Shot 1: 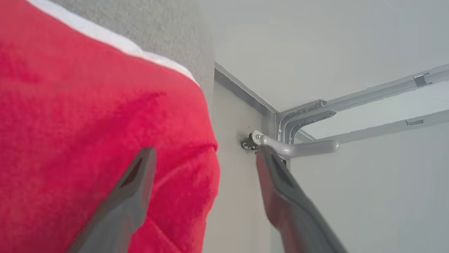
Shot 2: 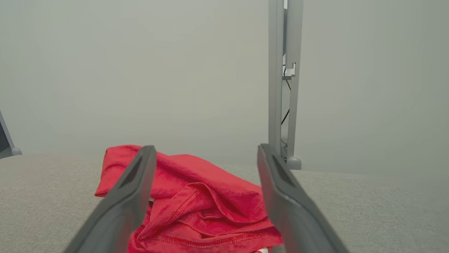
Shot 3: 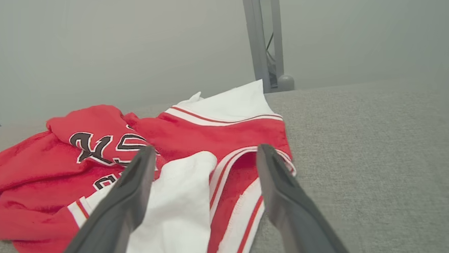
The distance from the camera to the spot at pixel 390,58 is 56.0 centimeters.
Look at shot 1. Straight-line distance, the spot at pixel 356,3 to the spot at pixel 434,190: 38.4 centimeters.
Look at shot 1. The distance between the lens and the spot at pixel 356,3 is 49.3 centimeters.
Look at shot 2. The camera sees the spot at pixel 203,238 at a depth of 24.9 centimeters.
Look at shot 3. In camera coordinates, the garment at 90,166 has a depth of 27.5 centimeters.
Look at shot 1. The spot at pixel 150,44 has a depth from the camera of 18.8 centimeters.
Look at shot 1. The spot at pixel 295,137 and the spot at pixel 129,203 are 89.3 centimeters apart.
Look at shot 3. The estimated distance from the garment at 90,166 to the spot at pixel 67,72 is 53.9 centimeters.
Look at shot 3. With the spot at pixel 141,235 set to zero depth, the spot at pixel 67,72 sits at 49.6 centimeters.
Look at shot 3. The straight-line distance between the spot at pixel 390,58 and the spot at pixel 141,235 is 60.8 centimeters.
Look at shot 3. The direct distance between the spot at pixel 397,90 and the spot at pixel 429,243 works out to 19.9 centimeters.
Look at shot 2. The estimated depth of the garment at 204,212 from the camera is 27.9 centimeters.
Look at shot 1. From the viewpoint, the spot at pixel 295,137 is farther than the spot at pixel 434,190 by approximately 42.1 centimeters.
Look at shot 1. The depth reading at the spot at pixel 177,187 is 12.1 centimeters.
